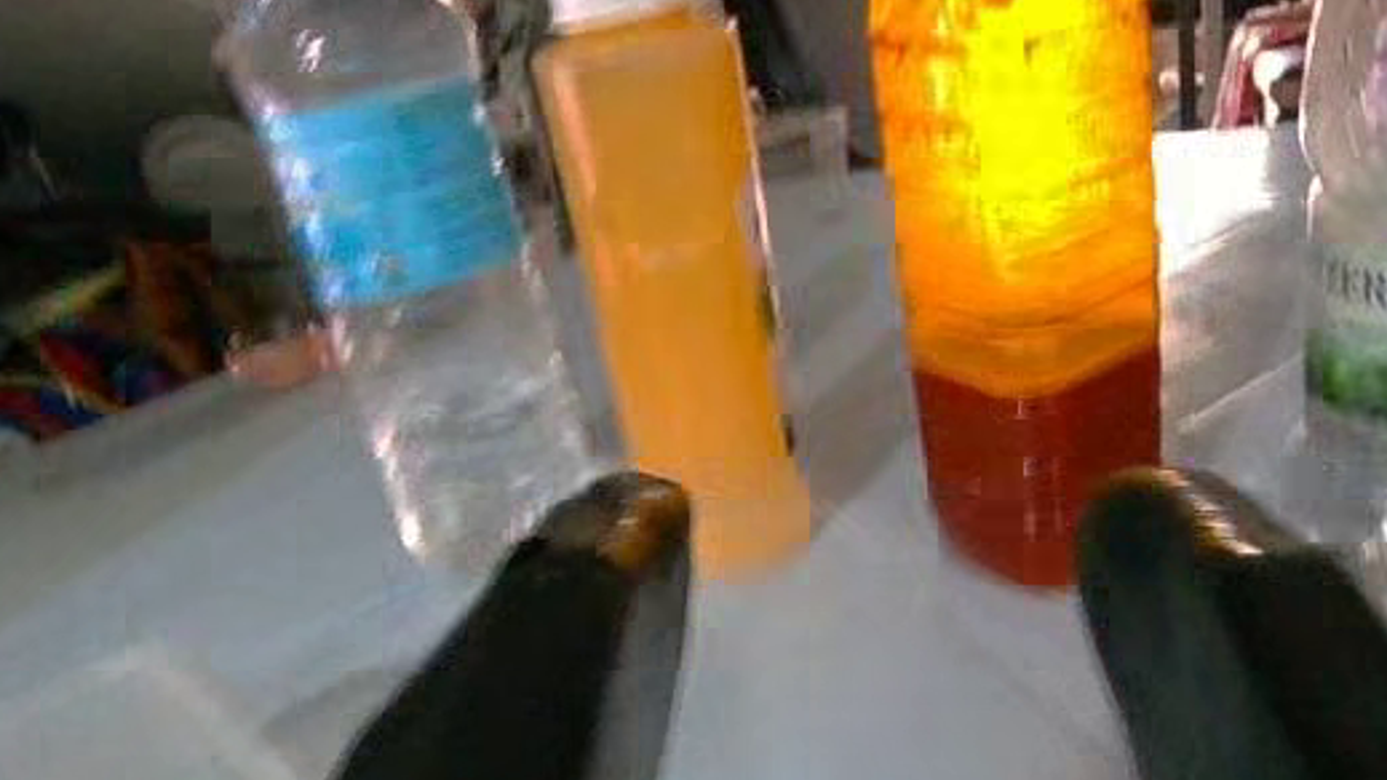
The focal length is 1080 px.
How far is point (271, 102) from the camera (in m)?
0.277
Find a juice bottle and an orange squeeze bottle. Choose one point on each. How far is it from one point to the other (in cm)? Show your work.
Juice bottle: pixel (1022, 190), depth ~ 23.4 cm
Orange squeeze bottle: pixel (661, 257), depth ~ 27.8 cm
Gap across the image ~ 8.5 cm
Depth gap = 27.8 - 23.4 = 4.4 cm
Straight-line distance = sqrt(gap across the image**2 + depth gap**2) = sqrt(8.5**2 + 4.4**2) = 9.6 cm
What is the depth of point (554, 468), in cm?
33.8
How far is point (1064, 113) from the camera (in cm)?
22.4
